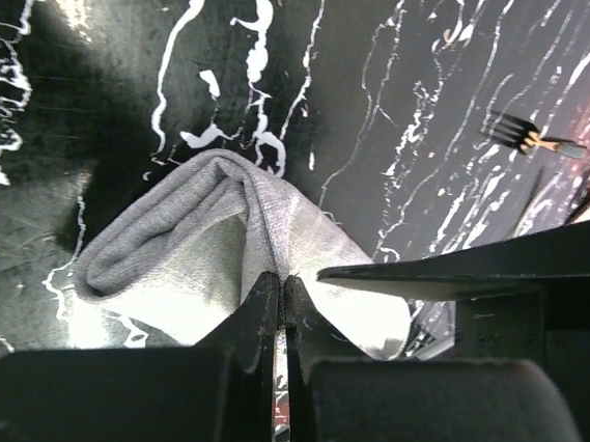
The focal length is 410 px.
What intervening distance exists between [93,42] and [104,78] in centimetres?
1.1

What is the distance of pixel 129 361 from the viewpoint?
0.032 m

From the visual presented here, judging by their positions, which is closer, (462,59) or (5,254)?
(5,254)

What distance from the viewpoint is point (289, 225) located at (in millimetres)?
151

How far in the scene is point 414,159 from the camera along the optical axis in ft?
0.828

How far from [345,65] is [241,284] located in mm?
105

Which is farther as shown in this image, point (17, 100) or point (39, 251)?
point (39, 251)

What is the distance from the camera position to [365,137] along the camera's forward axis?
212 mm

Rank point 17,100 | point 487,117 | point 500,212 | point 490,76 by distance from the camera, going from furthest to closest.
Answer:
point 500,212, point 487,117, point 490,76, point 17,100

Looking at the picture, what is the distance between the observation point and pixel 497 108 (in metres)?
0.278

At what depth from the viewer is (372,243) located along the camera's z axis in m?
0.283

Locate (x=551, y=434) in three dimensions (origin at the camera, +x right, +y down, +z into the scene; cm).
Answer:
(1.9, 1.6, 3.0)

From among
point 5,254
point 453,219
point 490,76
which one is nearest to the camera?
point 5,254

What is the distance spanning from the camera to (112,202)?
0.148m

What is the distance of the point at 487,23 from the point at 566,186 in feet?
1.186

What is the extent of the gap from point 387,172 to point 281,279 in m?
0.132

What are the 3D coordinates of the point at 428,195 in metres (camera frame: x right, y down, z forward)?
(0.096, -0.018, 0.292)

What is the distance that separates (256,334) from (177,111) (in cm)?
9.1

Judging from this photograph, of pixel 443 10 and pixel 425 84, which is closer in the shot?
pixel 443 10

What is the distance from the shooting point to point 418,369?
3.3 cm

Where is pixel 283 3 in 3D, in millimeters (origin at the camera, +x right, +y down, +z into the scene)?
(-4, -77, 143)

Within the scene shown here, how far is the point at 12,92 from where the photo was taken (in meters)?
0.110

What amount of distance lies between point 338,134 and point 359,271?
7.1 cm
